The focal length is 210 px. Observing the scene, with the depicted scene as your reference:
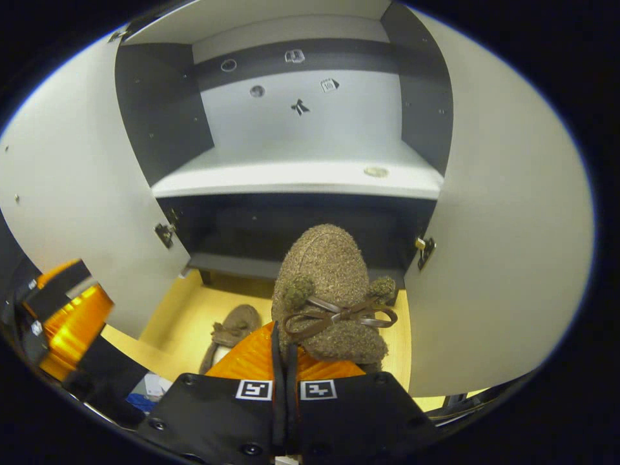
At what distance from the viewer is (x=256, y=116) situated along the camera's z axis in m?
0.429

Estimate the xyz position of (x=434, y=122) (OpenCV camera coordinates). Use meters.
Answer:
(0.200, -0.192, 0.234)

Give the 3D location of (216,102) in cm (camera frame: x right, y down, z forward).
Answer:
(-23.0, -39.3, 39.7)

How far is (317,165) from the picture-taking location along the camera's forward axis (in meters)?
0.294

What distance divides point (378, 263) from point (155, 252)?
42.0cm

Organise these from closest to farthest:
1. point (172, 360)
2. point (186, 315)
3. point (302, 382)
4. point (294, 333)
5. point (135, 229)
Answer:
1. point (302, 382)
2. point (294, 333)
3. point (135, 229)
4. point (172, 360)
5. point (186, 315)

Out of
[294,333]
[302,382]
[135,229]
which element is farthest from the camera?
[135,229]

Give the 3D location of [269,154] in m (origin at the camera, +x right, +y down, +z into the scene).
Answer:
(-0.073, -0.169, 0.362)

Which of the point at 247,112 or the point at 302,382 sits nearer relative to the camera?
the point at 302,382

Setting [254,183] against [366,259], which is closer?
[254,183]

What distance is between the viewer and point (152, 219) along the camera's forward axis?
11.28 inches

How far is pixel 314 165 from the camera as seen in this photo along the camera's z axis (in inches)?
11.43

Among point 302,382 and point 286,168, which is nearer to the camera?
point 302,382

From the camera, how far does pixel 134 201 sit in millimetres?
244

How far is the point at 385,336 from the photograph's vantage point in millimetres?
368

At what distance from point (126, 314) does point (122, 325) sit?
0.080 feet

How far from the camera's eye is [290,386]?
63mm

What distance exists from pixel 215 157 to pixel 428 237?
0.449 m

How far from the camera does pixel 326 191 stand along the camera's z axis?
0.808 feet

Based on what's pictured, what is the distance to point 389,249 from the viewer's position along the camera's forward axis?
400mm

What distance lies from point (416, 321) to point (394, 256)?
6.40 inches

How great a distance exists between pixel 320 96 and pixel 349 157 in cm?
22.4

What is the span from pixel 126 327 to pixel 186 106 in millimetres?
558
